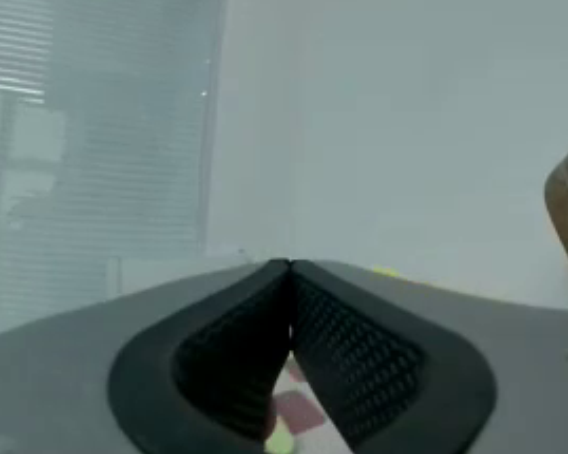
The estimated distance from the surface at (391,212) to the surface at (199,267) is 508 millimeters.
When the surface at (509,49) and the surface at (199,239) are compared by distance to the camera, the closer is the surface at (509,49).
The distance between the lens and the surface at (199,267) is 863 millimeters.
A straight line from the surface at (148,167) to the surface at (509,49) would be 840 millimeters long.
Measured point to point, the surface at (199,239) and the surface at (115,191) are 261 millimeters apart.
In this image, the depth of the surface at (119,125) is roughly 744 millimeters.
